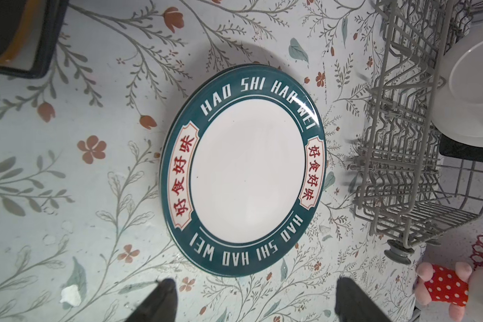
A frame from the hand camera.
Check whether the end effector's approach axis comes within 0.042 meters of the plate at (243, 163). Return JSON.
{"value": true}
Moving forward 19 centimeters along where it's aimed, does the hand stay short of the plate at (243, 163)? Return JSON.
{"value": false}
